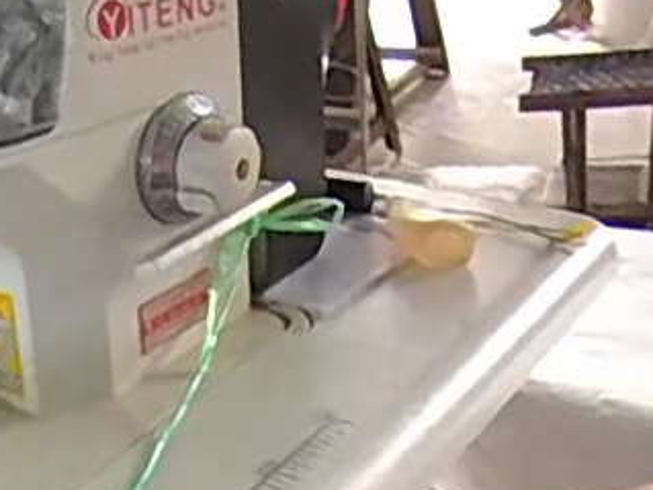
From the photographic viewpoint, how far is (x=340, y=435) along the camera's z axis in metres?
0.528

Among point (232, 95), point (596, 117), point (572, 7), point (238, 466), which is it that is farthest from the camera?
point (572, 7)

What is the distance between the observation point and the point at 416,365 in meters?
0.584

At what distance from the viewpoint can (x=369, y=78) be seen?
78.06 inches

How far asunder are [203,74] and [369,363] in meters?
0.161

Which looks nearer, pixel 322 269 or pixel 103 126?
pixel 103 126

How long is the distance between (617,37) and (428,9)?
1.219 feet

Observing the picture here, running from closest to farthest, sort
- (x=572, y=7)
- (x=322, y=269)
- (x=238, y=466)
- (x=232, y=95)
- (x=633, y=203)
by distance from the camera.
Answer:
(x=238, y=466) → (x=232, y=95) → (x=322, y=269) → (x=633, y=203) → (x=572, y=7)

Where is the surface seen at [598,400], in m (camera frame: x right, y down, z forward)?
(0.188, 0.107, 0.826)

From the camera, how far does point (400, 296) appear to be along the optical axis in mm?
640

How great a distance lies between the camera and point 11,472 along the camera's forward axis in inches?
19.98

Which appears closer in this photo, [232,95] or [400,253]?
[232,95]

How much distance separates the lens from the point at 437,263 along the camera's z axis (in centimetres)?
65.6

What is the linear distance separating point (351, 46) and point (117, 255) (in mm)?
1453

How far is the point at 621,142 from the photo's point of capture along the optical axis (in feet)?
4.646

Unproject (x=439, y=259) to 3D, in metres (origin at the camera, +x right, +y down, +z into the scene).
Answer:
(0.062, 0.008, 0.655)

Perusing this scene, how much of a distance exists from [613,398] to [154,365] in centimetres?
37.2

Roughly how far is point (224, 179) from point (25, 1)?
0.123 metres

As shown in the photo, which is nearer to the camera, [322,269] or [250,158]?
[250,158]

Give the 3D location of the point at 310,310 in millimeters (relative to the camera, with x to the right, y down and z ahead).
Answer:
(-9, 34, 621)

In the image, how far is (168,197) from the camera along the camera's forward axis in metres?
0.550

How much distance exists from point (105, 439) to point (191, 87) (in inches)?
6.50

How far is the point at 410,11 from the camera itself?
220.7 centimetres
